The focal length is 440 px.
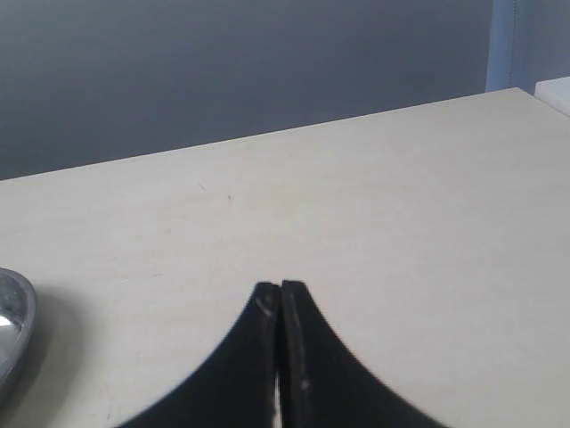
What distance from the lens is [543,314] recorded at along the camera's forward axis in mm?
308

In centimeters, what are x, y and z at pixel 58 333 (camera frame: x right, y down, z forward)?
(-18.9, 11.5, 37.2)

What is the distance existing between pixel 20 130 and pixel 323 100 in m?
0.622

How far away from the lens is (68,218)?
526 mm

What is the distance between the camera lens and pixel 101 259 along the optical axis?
0.447 metres

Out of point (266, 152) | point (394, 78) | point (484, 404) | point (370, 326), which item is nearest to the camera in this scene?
point (484, 404)

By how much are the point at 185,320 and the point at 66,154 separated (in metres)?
0.722

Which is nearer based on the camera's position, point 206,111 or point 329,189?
point 329,189

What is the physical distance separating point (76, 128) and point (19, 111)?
10.4 cm

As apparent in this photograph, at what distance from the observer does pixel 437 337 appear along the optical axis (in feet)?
1.004

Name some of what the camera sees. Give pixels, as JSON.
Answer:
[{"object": "steel dish", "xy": [11, 325]}]

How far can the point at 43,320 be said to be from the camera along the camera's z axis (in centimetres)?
38.6

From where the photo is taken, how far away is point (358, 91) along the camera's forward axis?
918mm

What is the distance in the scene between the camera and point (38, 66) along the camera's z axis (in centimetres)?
81.2

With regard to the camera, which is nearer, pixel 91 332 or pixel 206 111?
pixel 91 332

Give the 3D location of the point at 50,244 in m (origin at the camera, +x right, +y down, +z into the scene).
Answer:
(-0.256, 0.053, 0.485)

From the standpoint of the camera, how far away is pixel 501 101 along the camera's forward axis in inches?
23.25

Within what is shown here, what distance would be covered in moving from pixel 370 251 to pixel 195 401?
336 millimetres
